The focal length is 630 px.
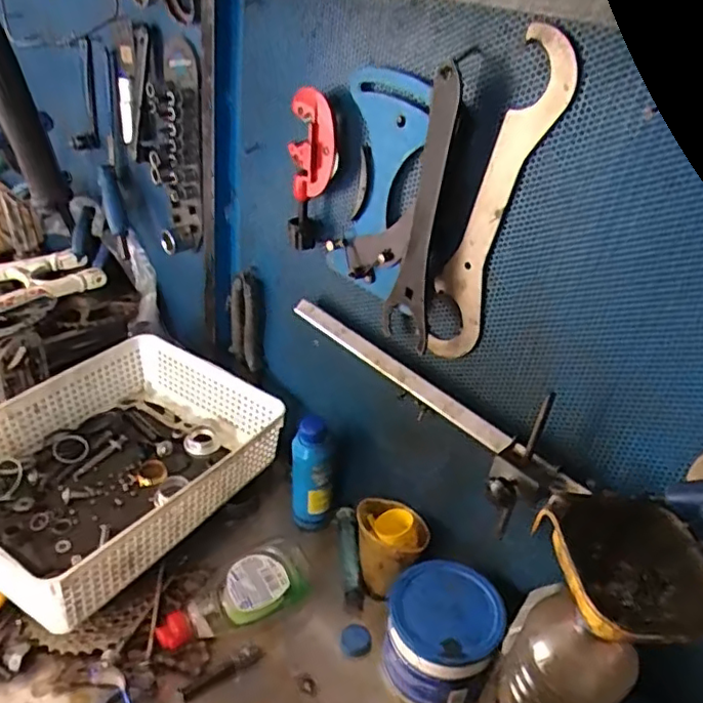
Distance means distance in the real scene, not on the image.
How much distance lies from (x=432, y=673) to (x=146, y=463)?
0.395 m

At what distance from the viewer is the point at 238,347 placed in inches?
32.52

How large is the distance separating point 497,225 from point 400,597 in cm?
34.7

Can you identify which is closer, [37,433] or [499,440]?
[499,440]

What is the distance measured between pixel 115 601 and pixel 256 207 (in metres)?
0.437

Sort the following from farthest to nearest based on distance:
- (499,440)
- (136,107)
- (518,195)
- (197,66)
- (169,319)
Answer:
(169,319) → (136,107) → (197,66) → (499,440) → (518,195)

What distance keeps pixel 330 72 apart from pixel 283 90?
0.061 m

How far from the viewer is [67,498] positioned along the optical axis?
693mm

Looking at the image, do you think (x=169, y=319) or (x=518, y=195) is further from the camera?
(x=169, y=319)

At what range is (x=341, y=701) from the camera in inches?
24.32

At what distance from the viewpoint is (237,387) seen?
0.789 m

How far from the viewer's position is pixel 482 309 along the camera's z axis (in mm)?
535

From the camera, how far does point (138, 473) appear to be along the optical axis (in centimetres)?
73.0

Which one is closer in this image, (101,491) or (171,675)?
(171,675)

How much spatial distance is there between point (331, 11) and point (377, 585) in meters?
0.560

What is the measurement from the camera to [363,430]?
70.1cm

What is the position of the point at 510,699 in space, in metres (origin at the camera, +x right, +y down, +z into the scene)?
(0.116, 0.254, 0.463)

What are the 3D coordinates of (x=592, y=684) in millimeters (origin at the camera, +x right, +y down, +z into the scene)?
(157, 216, 411)

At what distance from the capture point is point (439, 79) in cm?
44.9

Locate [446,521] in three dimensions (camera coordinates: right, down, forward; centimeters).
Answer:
(9.5, 17.1, 63.8)

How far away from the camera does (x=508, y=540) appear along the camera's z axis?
559mm

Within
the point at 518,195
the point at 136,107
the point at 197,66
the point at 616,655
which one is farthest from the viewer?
the point at 136,107

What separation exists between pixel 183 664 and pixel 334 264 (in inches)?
16.07
